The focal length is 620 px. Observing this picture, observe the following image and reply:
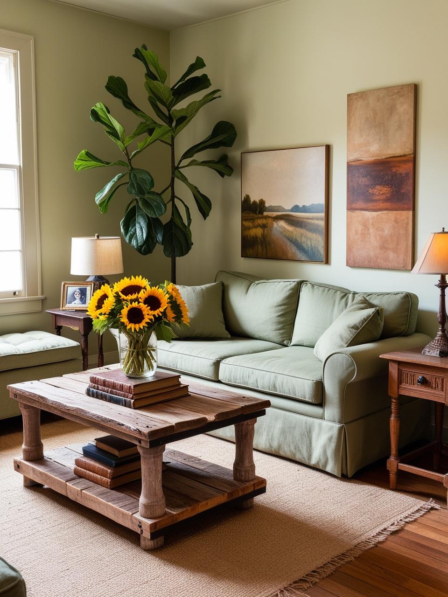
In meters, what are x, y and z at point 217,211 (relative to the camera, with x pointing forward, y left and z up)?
(5.20, 0.06, 0.73)

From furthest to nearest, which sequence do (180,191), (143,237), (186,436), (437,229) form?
(180,191) → (143,237) → (437,229) → (186,436)

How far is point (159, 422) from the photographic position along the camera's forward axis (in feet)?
8.13

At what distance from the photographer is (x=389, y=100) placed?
154 inches

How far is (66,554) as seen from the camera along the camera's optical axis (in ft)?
8.17

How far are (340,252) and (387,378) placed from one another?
3.85ft

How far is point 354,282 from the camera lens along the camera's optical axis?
4.26m

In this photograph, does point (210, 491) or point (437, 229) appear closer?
point (210, 491)

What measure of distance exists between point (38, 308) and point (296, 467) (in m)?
2.41

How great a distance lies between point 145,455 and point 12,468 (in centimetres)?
131

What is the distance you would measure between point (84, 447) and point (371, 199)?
2.39m

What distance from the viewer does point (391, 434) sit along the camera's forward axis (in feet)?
10.3

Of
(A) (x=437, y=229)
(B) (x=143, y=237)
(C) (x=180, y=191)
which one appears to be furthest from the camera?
(C) (x=180, y=191)

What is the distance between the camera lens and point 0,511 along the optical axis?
113 inches

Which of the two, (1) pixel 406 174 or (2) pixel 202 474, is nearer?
(2) pixel 202 474

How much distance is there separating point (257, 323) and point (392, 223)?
43.7 inches

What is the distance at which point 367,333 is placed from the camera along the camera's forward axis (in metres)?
3.40

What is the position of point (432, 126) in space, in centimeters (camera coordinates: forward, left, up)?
(373, -125, 103)

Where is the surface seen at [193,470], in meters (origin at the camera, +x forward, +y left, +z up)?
(2.96, 0.15, -0.82)

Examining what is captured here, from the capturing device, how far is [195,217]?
17.7 ft

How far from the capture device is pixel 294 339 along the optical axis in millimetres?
4129

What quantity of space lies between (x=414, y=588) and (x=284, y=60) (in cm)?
362

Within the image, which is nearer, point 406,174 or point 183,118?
point 406,174
